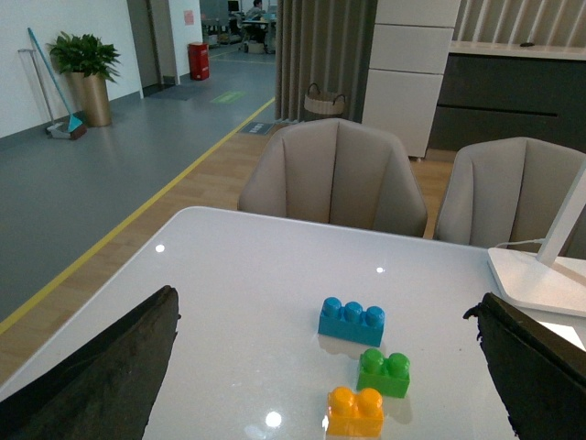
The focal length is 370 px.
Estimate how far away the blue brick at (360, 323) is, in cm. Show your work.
Actual size ~ 9.4 cm
Opposite edges: (320, 314), (383, 328)
Size in the image = sqrt((383 - 320)**2 + (328 - 314)**2) = 65 px
Depth = focal length * actual size / size in the image = 370 * 9.4 / 65 = 53.5 cm
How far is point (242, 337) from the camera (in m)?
0.563
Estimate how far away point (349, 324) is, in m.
0.539
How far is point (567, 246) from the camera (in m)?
0.847
